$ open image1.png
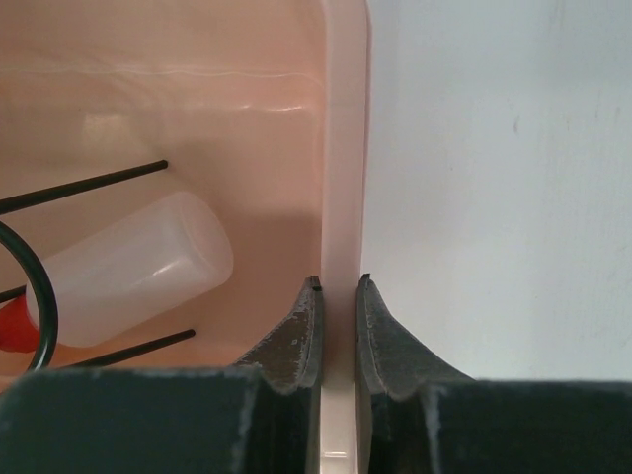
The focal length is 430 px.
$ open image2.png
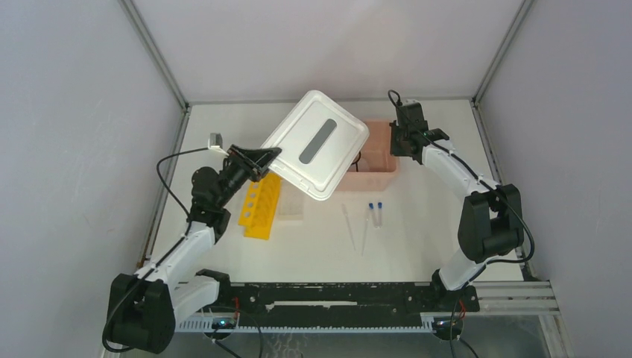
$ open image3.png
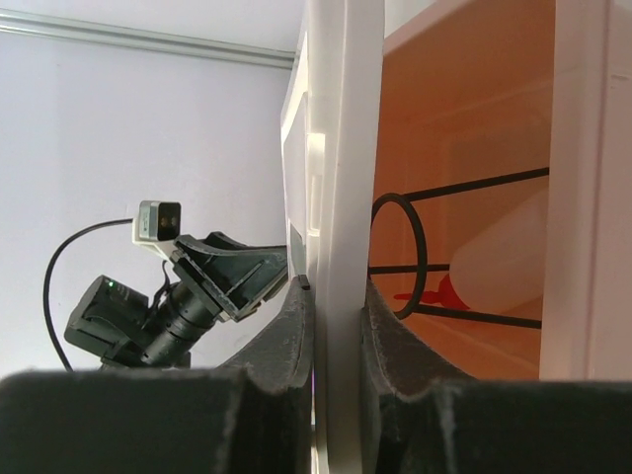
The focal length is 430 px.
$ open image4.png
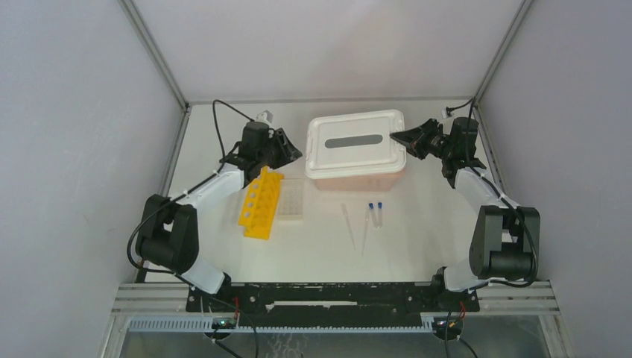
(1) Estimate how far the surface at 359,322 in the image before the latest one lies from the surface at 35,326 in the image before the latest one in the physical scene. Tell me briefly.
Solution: Roughly 889 mm.
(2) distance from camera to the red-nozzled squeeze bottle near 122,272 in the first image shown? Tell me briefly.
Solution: Approximately 237 mm.
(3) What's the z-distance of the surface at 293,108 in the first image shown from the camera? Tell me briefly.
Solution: The surface at 293,108 in the first image shown sits about 263 mm away.
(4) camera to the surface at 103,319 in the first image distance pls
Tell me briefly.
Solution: Its depth is about 244 mm.
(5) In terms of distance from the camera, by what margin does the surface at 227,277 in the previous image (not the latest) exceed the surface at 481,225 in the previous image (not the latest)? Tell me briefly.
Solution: Just about 61 mm.
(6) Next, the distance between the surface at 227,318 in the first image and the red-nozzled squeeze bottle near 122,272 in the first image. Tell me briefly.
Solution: Close to 76 mm.
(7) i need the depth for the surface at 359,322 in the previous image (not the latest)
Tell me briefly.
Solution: It's roughly 107 mm from the lens.
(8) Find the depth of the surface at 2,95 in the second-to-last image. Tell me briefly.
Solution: Around 778 mm.
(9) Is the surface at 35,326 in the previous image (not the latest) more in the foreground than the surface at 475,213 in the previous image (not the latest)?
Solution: No
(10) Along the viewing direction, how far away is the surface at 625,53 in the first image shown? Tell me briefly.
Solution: Approximately 240 mm.
